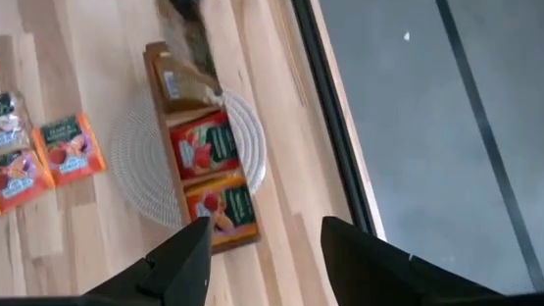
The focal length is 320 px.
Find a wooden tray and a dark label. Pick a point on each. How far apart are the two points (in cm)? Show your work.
Wooden tray: pixel (170, 120), depth ≈ 36.3 cm
Dark label: pixel (63, 129), depth ≈ 38.3 cm
Difference across the image ≈ 13.5 cm
Depth difference = 38.3 − 36.3 = 2.0 cm
Total distance = √(difference across the image² + depth difference²) = √(13.5² + 2.0²) = 13.6 cm
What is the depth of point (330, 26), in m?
1.52
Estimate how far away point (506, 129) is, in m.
1.60
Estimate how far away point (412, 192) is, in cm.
143.1
